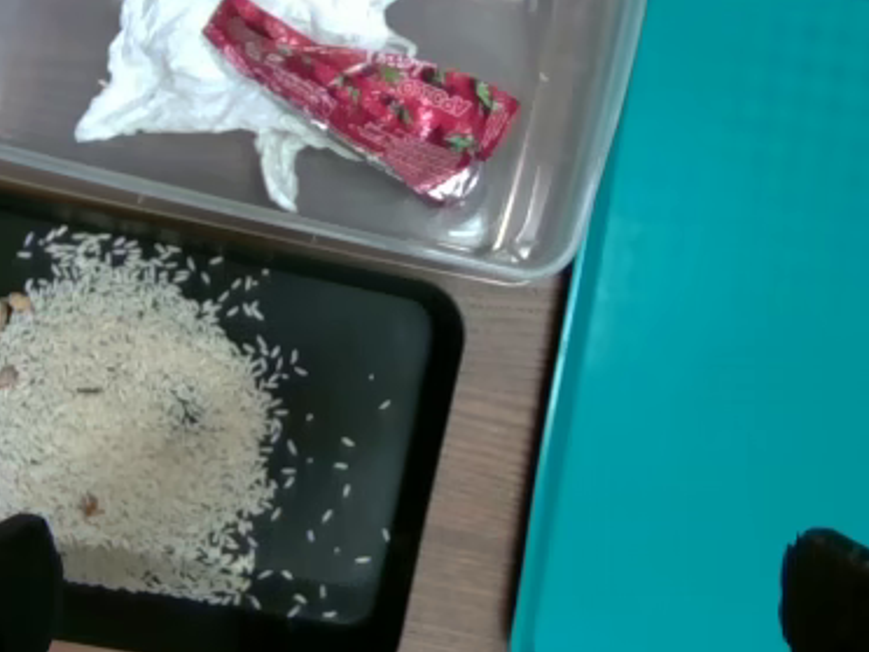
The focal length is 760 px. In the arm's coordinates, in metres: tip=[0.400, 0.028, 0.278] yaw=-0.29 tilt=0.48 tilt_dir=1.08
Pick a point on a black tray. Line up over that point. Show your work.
Black tray: at (372, 323)
Going straight down, the gripper lands at: (362, 365)
Gap right in the image ≈ 0.004 m
Gap up in the image ≈ 0.021 m
Image right, in the arm's axes = (cos(yaw), sin(yaw)) = (cos(-0.29), sin(-0.29)) = (0.958, -0.286)
Image up, in the arm's axes = (-sin(yaw), cos(yaw)) = (0.286, 0.958)
Move = gap right × image right + gap up × image up = 0.004 × (0.958, -0.286) + 0.021 × (0.286, 0.958) = (0.010, 0.019) m
Goal = tip + move = (0.400, 0.028) + (0.010, 0.019) = (0.410, 0.047) m
Distance to move = √(0.010² + 0.019²) = 0.021 m
Lined up to begin with (within 0.02 m)? 0.021 ≥ 0.02, so no
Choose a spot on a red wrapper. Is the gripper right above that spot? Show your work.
Red wrapper: at (419, 115)
Going straight down, the gripper lands at: (362, 365)
Gap right in the image ≈ 0.022 m
Gap up in the image ≈ 0.115 m
Image right, in the arm's axes = (cos(yaw), sin(yaw)) = (cos(-0.29), sin(-0.29)) = (0.958, -0.286)
Image up, in the arm's axes = (-sin(yaw), cos(yaw)) = (0.286, 0.958)
Move = gap right × image right + gap up × image up = 0.022 × (0.958, -0.286) + 0.115 × (0.286, 0.958) = (0.054, 0.104) m
Goal = tip + move = (0.400, 0.028) + (0.054, 0.104) = (0.454, 0.132) m
Distance to move = √(0.054² + 0.104²) = 0.117 m
Lined up (within 0.02 m)? 0.117 ≥ 0.02, so no
